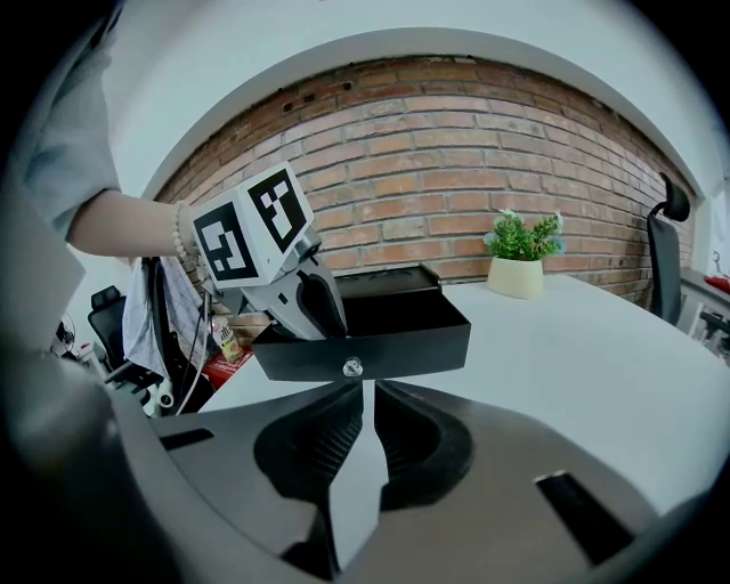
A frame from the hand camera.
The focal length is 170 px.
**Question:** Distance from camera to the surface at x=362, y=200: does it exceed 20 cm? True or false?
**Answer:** true

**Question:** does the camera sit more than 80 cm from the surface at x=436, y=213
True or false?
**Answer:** false

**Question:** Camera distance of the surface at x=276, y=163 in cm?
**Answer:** 42.9 cm

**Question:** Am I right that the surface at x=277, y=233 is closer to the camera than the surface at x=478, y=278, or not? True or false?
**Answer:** true

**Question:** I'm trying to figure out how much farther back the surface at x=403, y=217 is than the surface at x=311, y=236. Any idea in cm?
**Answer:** 28.2 cm

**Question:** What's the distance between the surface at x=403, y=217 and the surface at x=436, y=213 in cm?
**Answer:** 8.9 cm

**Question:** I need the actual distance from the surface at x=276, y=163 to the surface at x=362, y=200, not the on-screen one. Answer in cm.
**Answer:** 31.5 cm

